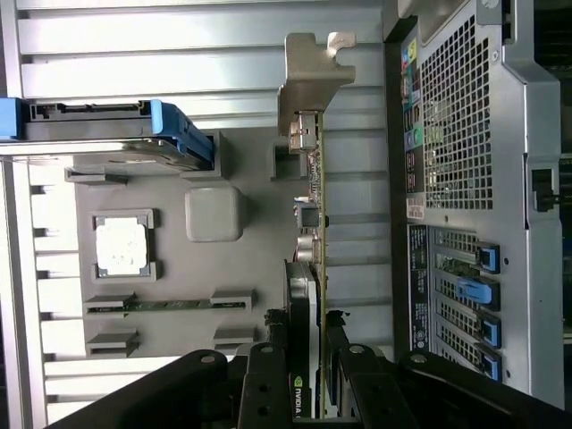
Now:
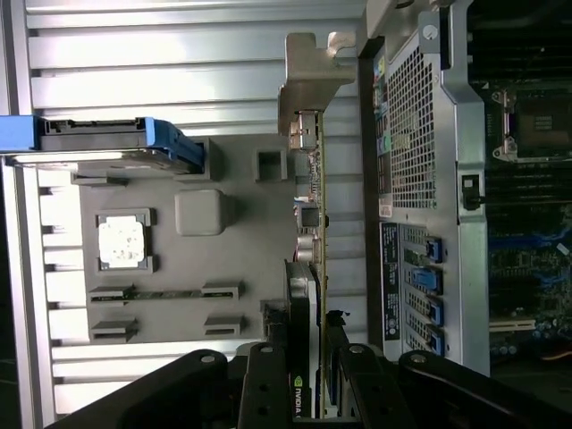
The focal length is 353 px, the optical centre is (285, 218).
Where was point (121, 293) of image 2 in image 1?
[122, 303]
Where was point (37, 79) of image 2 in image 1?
[28, 65]
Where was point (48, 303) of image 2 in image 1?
[41, 313]
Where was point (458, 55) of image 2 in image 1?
[522, 28]
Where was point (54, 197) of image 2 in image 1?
[46, 197]
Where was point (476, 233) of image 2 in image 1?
[549, 239]
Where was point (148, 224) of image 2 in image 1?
[151, 227]
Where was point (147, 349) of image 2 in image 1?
[150, 364]
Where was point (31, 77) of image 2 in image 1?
[22, 63]
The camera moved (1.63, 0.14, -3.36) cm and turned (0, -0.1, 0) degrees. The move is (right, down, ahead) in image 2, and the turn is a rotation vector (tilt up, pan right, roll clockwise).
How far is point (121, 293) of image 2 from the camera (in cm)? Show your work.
In image 1: (122, 303)
Lens distortion: small
Without the rotation = (122, 303) rotated by (0, 0.1, 0) degrees = (123, 303)
Shift in y = 303 - 293 = 10 px
Pixels from centre = 303 - 218 = 85 px
Depth = (focal length * move down - pixels from centre * move ahead) / shift = (353 * 0.14 - 85 * (-3.36)) / 10 = (49.42 - (-285.6)) / 10 = 335.02 / 10 = 33.5 cm
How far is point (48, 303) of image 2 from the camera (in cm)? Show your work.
In image 1: (41, 313)
Lens distortion: small
Without the rotation = (41, 313) rotated by (0, 0.1, 0) degrees = (42, 313)
Shift in y = 313 - 303 = 10 px
Pixels from centre = 313 - 218 = 95 px
Depth = (focal length * move down - pixels from centre * move ahead) / shift = (353 * 0.14 - 95 * (-3.36)) / 10 = (49.42 - (-319.2)) / 10 = 368.62 / 10 = 36.9 cm
